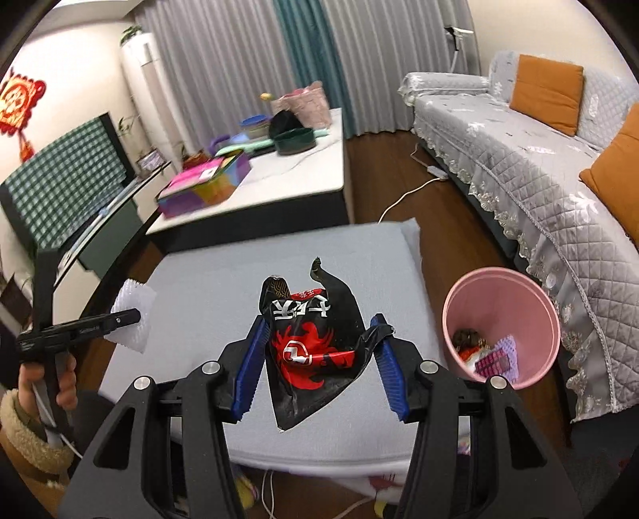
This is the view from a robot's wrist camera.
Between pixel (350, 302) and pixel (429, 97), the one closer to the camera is pixel (350, 302).
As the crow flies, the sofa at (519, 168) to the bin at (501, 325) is 43.9 centimeters.
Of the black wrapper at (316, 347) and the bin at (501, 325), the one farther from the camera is the bin.
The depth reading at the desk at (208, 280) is 52.5 centimeters.
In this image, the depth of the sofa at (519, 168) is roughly 48.1 centimeters.
